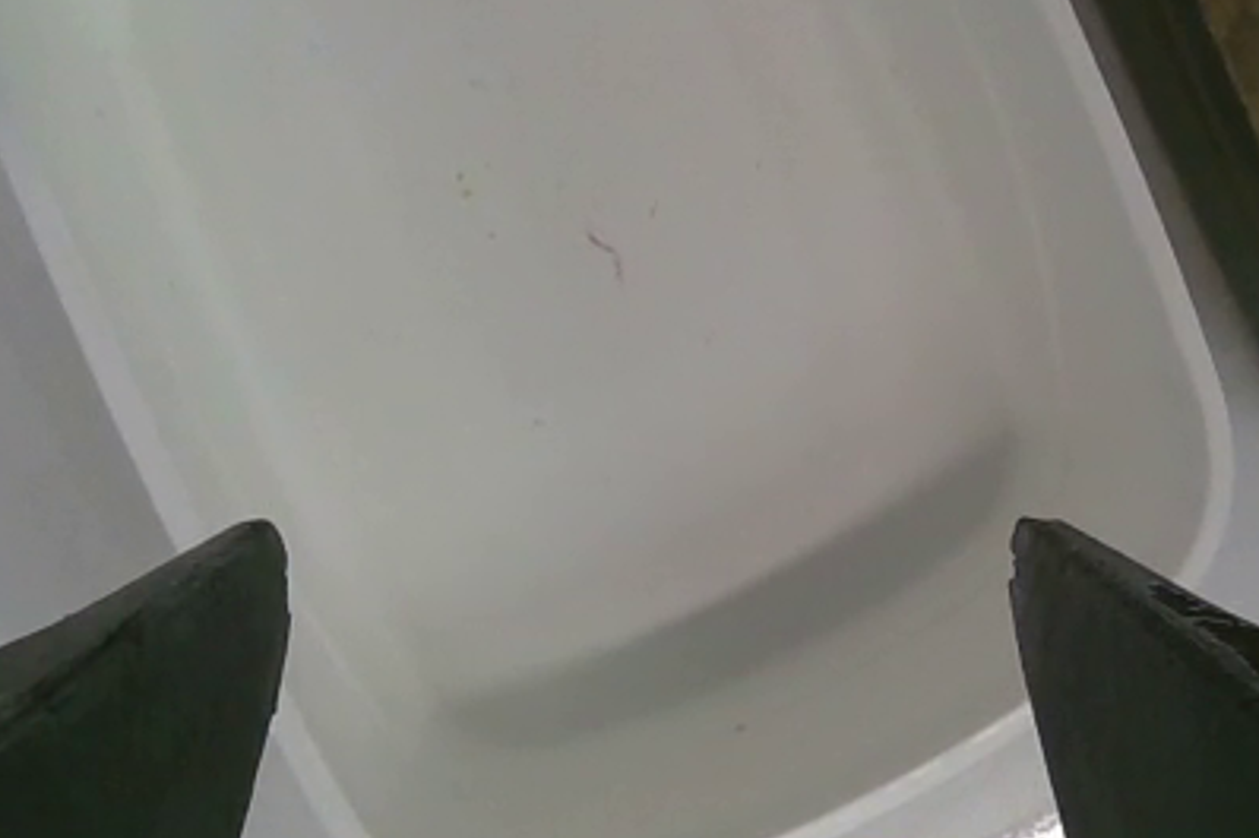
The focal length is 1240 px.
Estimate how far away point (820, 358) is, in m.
0.410
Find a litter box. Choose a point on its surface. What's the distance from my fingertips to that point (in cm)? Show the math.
Where the fingertips would meet: at (646, 554), depth ~ 14.9 cm
Litter box: at (567, 153), depth ~ 40.0 cm
Forward = object depth - fingertip depth = 40.0 - 14.9 = 25.1 cm
Right of the fingertips ~ -2.9 cm
Down from the fingertips ~ -9.9 cm
Total distance = sqrt(forward**2 + right**2 + down**2) = sqrt(25.1**2 + (-2.9)**2 + (-9.9)**2) = 27.1 cm
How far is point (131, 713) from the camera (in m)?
0.105
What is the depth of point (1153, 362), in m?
0.360
